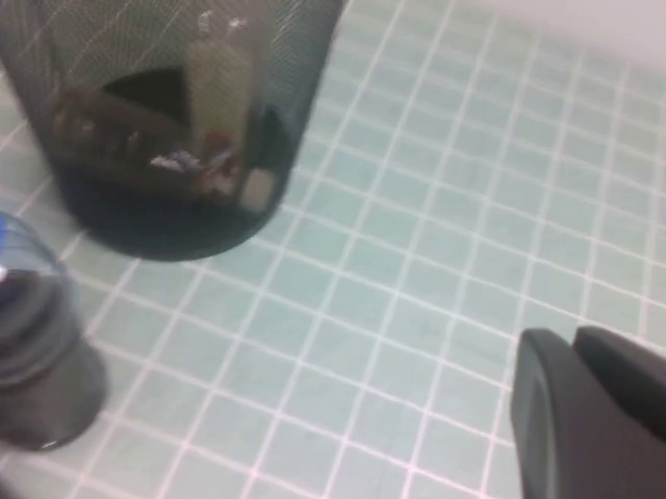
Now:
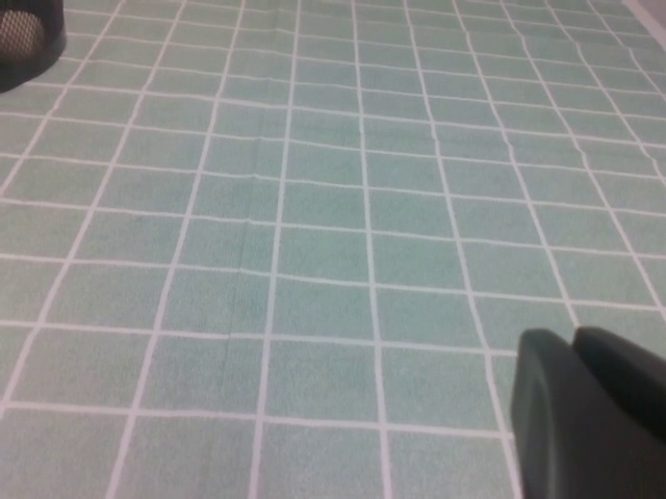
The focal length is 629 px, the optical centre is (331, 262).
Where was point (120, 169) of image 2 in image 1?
[307, 371]
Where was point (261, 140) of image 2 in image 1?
[423, 355]
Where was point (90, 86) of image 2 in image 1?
[296, 254]
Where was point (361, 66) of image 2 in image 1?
[533, 261]
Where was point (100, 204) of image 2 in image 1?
[288, 411]
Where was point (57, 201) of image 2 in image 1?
[258, 401]
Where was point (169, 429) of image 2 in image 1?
out of view
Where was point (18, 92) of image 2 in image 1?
[241, 252]
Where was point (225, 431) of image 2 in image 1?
out of view
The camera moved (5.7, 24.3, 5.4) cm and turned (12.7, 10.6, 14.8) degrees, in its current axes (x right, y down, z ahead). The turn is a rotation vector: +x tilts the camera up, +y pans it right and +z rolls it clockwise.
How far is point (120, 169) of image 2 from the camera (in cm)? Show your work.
Same point in image 1: (307, 371)
Lens distortion: small
Without the rotation = (307, 371) rotated by (-12.7, -10.6, -14.8) degrees = (234, 544)
Shift in y = 544 − 169 = 375 px
Pixels from centre = 544 − 262 = 282 px
Depth = (focal length × move down − pixels from centre × move ahead) ÷ shift = (629 × 24.3 − 282 × 5.4) ÷ 375 = (15284.7 − 1522.8) ÷ 375 = 13761.9 ÷ 375 = 36.7 cm
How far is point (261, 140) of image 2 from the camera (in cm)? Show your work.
Same point in image 1: (423, 355)
Lens distortion: small
Without the rotation = (423, 355) rotated by (-12.7, -10.6, -14.8) degrees = (349, 488)
Shift in y = 488 − 140 = 348 px
Pixels from centre = 488 − 262 = 226 px
Depth = (focal length × move down − pixels from centre × move ahead) ÷ shift = (629 × 24.3 − 226 × 5.4) ÷ 348 = (15284.7 − 1220.4) ÷ 348 = 14064.3 ÷ 348 = 40.4 cm
